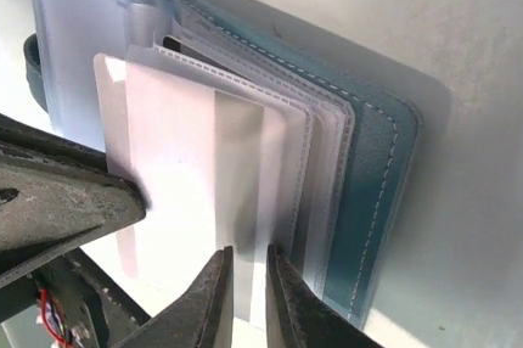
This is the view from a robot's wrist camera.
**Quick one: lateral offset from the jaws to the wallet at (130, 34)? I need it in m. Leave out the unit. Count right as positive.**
-0.032

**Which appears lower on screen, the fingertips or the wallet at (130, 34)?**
the fingertips

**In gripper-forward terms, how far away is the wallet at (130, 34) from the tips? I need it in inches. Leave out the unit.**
1.7

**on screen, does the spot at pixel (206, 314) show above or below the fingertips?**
below

